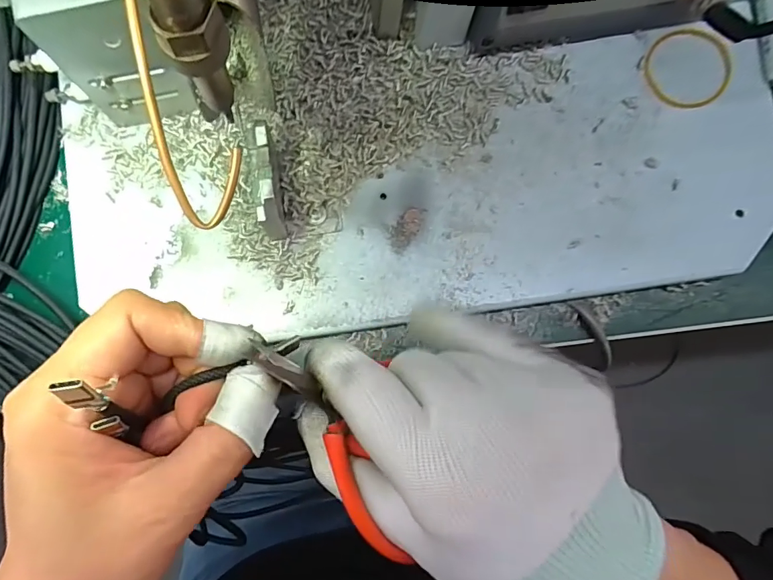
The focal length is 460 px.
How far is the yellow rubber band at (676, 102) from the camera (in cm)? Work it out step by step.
Edges: (641, 68), (732, 68)
Real span ≈ 5.1 cm
Apparent span = 732 - 641 = 91 px
Depth = focal length × real span / apparent span = 460 × 5.1 / 91 = 25.8 cm
